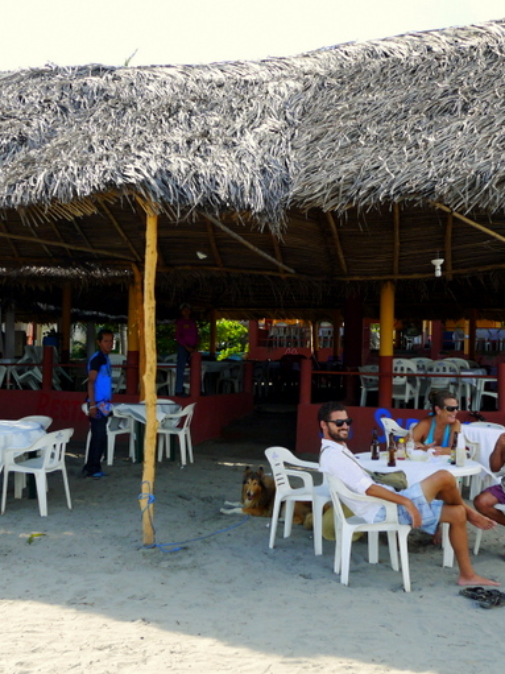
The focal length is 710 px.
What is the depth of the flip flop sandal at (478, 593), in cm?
424.0
